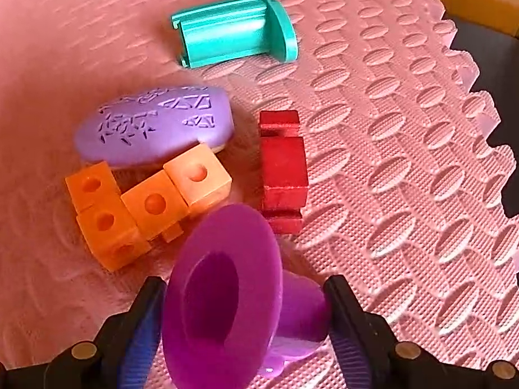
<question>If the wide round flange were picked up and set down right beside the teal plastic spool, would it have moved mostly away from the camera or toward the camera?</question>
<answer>away from the camera</answer>
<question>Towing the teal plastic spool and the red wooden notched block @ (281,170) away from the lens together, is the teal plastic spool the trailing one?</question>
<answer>no</answer>
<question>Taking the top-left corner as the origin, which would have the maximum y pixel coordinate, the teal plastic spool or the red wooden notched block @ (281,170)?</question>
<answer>the red wooden notched block</answer>
